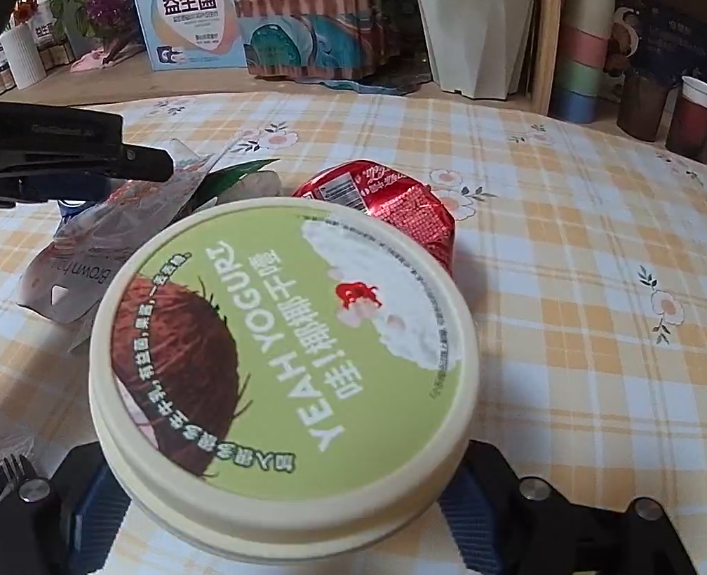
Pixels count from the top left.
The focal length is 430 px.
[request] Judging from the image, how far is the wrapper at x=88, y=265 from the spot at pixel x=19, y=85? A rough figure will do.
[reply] 1201 mm
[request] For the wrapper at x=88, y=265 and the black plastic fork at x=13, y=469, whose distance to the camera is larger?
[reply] the wrapper
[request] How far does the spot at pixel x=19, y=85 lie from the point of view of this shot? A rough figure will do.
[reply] 874 mm
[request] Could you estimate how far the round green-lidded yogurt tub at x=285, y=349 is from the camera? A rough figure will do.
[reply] 80 mm
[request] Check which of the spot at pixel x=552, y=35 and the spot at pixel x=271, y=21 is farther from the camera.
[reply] the spot at pixel x=271, y=21
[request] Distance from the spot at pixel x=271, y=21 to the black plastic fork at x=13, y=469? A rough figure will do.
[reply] 604 mm
